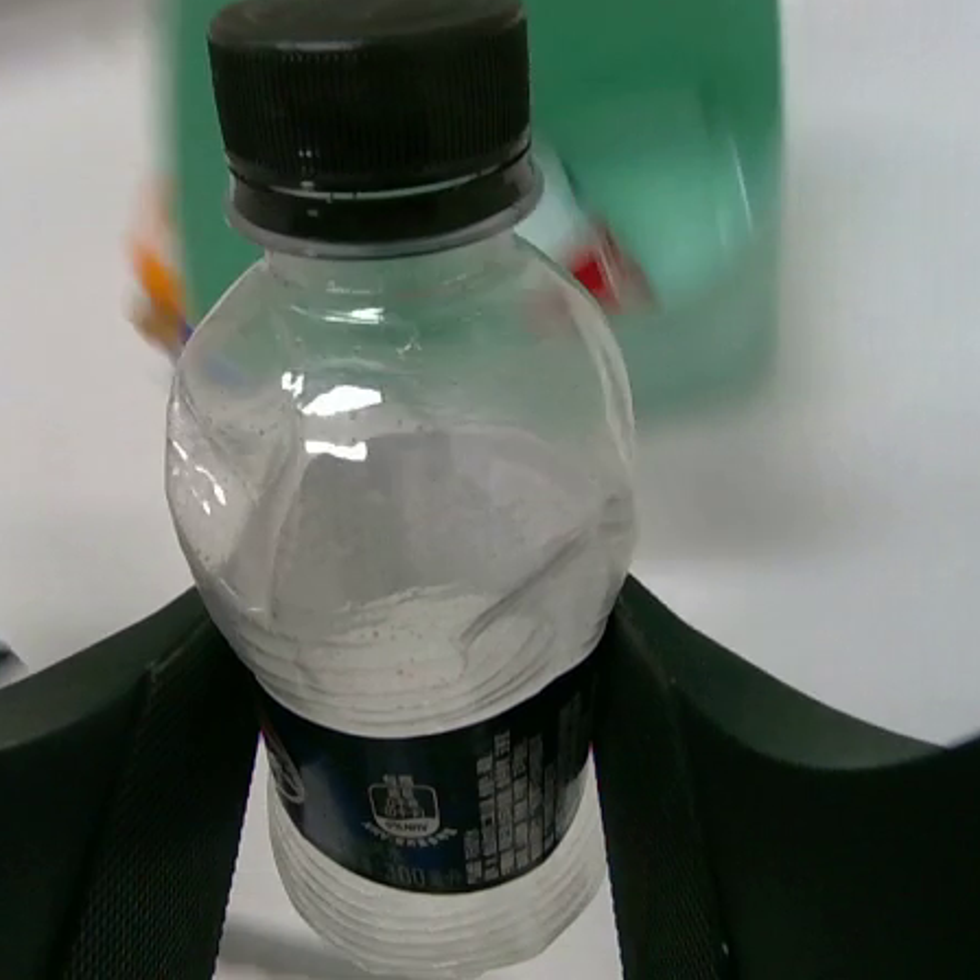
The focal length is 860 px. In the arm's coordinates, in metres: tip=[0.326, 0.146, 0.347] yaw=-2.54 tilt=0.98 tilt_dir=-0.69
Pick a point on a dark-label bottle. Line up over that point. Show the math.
Dark-label bottle: pixel (397, 521)
Where the gripper would land: (689, 523)
Gap right in the picture: about 0.023 m (measured in the arm's xy plane; from this camera angle, the point appears left of the landing spot)
Gap up in the picture: about 0.009 m
Picture right, in the arm's axes = (cos(yaw), sin(yaw)) = (cos(-2.54), sin(-2.54)) = (-0.824, -0.566)
Picture up, in the arm's axes = (-sin(yaw), cos(yaw)) = (0.566, -0.824)
Move = gap right * picture right + gap up * picture up = 0.023 * (-0.824, -0.566) + 0.009 * (0.566, -0.824) = (-0.014, -0.020) m
Goal = tip + move = (0.326, 0.146) + (-0.014, -0.020) = (0.312, 0.126) m
Distance to move = sqrt((-0.014)^2 + (-0.020)^2) = 0.024 m
Lined up already (within 0.02 m)? 0.024 >= 0.02, so no
